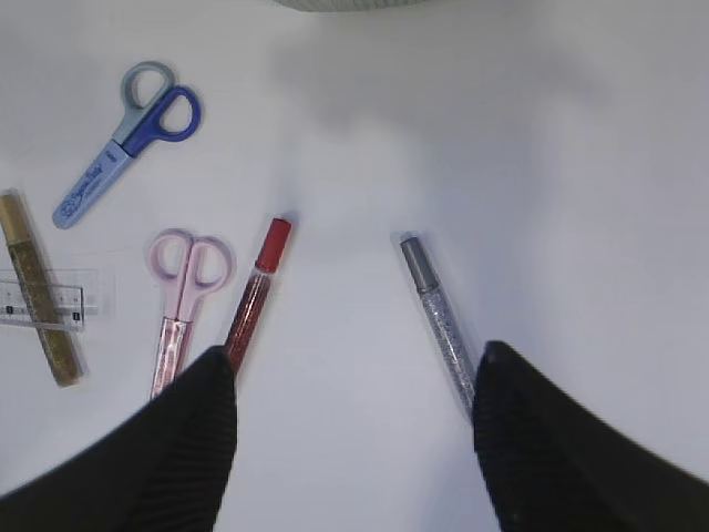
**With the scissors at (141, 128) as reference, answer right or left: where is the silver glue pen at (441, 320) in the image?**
right

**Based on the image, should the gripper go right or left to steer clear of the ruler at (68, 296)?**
right

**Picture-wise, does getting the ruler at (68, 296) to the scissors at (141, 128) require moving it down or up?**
up

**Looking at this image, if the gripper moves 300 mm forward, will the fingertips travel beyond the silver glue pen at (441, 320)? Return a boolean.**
true

